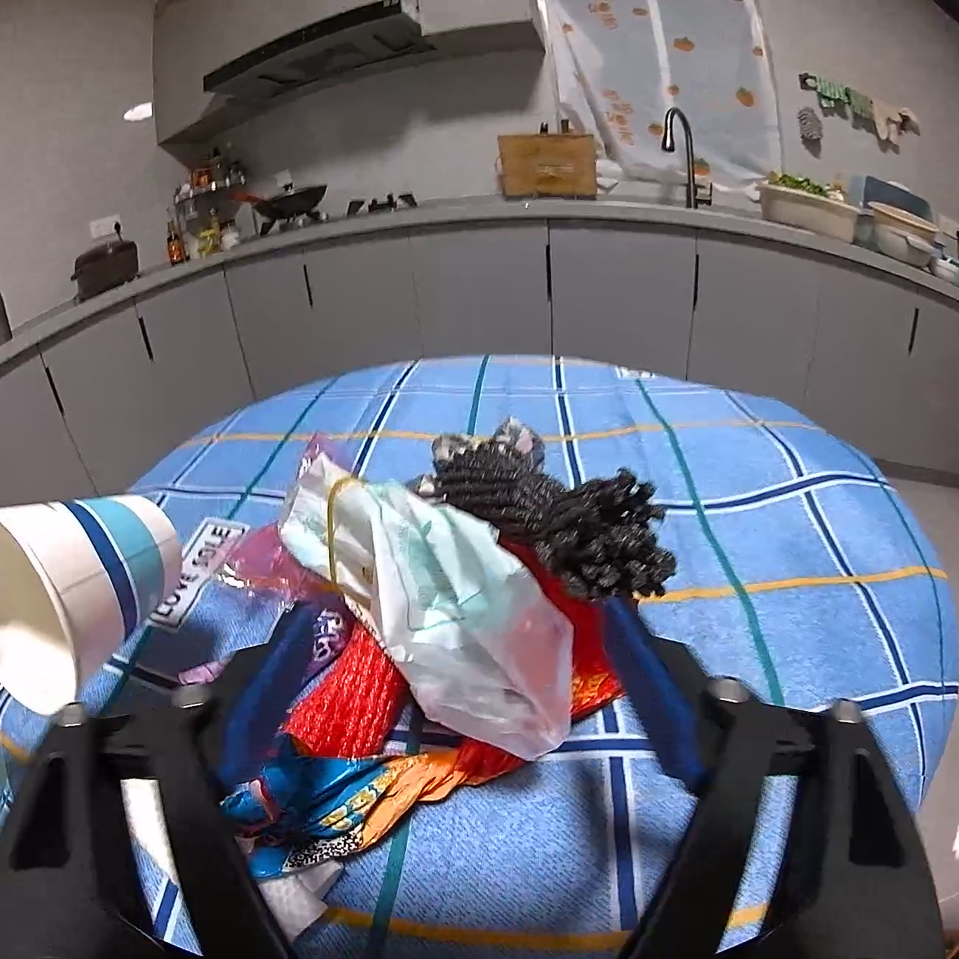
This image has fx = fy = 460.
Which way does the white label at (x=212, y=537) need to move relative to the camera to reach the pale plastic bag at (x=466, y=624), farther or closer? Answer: Closer
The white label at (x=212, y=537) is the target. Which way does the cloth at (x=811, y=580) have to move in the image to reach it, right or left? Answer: Left
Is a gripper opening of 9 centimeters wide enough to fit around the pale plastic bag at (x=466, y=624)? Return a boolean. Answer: True
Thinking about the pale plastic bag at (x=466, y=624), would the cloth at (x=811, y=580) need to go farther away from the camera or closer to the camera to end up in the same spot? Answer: Closer
